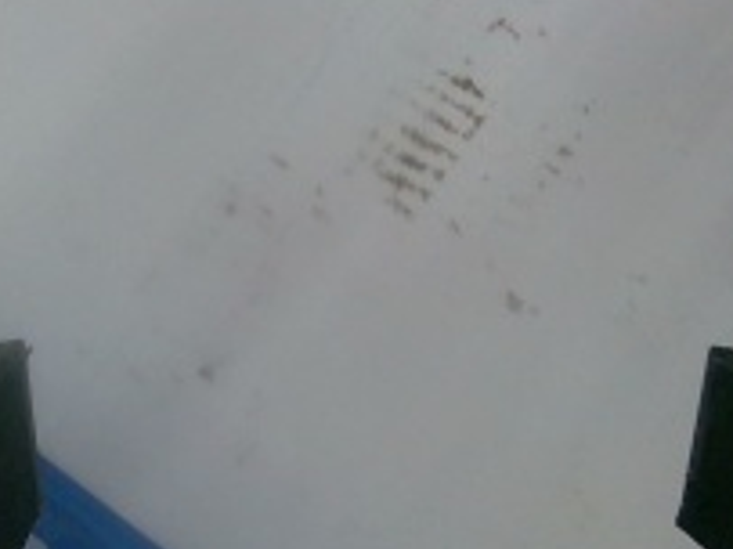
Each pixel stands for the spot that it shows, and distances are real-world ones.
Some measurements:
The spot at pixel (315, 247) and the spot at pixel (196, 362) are 76 mm apart.
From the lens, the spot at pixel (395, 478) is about 354 mm away.
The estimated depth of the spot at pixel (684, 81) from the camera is 392 mm.
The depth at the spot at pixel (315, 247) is 363 mm.
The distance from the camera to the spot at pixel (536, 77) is 385 mm.
